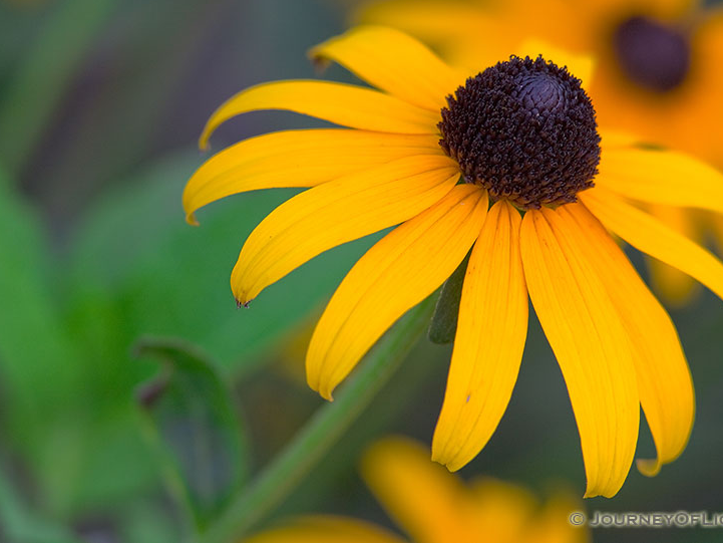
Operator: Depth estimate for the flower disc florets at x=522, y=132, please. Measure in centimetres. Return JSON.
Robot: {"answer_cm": 14.0}
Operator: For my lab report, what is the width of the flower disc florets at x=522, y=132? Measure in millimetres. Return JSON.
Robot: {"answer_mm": 16}
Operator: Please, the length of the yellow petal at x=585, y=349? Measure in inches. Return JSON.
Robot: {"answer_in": 1.0}
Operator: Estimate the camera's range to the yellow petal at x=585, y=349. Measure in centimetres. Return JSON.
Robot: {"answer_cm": 13.0}
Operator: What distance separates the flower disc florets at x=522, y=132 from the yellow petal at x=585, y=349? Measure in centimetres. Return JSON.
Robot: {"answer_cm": 2.3}
